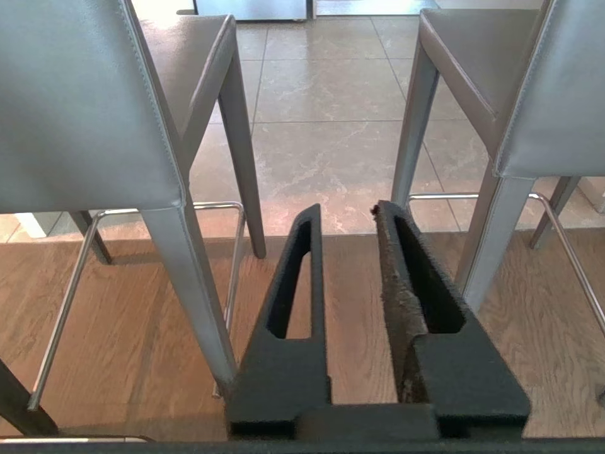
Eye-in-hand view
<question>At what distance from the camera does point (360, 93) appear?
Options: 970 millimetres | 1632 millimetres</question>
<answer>1632 millimetres</answer>
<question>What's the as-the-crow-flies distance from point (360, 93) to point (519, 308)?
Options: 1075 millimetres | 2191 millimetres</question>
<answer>1075 millimetres</answer>
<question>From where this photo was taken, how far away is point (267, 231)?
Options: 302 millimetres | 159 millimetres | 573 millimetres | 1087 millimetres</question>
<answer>1087 millimetres</answer>
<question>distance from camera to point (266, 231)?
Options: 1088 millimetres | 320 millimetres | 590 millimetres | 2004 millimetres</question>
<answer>1088 millimetres</answer>
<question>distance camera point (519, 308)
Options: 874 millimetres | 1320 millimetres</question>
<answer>874 millimetres</answer>
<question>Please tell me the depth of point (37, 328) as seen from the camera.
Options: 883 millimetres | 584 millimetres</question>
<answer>883 millimetres</answer>
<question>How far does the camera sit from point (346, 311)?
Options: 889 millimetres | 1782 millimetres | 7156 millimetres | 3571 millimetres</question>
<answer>889 millimetres</answer>
